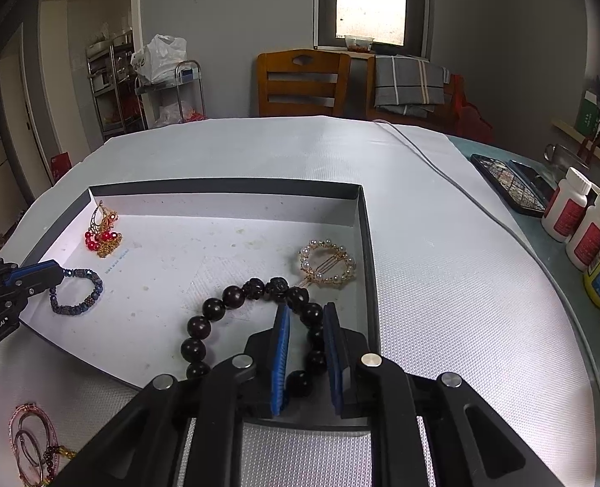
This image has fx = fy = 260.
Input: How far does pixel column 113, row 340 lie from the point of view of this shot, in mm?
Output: About 132 mm
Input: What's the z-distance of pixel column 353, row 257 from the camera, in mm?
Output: About 185 mm
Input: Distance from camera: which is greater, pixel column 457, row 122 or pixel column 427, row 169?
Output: Pixel column 457, row 122
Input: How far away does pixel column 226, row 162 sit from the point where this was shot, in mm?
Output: About 321 mm
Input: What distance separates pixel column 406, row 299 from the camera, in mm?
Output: About 164 mm
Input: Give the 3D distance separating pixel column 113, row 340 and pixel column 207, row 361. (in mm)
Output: About 74 mm
